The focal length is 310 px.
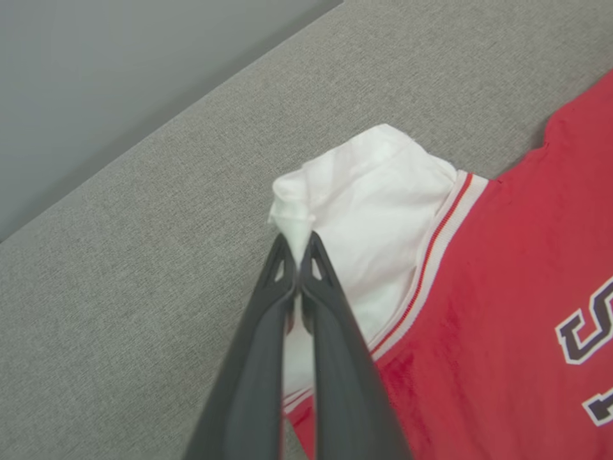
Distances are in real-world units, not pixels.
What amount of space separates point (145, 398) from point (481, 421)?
18.1cm

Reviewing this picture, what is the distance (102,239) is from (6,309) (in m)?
0.08

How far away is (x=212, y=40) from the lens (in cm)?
39.9

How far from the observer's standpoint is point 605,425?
161 mm

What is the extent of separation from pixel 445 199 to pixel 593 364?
4.60 inches

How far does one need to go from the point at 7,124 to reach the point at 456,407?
508 mm

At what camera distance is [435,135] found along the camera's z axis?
0.688 ft

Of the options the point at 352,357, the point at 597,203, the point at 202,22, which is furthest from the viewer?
the point at 202,22

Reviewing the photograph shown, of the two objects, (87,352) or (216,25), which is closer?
(87,352)

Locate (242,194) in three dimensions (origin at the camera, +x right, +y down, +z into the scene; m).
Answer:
(-0.043, -0.024, 0.206)

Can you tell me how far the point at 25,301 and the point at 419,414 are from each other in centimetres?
25.8

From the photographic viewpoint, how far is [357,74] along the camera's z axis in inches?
9.17

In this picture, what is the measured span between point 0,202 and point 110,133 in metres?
0.19

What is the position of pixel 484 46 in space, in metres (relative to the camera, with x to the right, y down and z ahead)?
(0.134, -0.138, 0.232)

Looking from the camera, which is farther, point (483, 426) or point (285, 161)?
point (285, 161)

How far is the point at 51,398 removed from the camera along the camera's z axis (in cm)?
17.6

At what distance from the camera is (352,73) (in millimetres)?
233

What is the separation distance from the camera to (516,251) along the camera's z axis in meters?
0.18

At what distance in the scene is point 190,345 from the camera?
179 mm

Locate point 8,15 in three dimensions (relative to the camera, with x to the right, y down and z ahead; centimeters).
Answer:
(-27.7, -20.0, 25.0)

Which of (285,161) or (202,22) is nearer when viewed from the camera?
(285,161)

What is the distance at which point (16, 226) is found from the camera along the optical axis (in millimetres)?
456

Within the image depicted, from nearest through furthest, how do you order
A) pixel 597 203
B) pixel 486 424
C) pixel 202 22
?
pixel 486 424 < pixel 597 203 < pixel 202 22
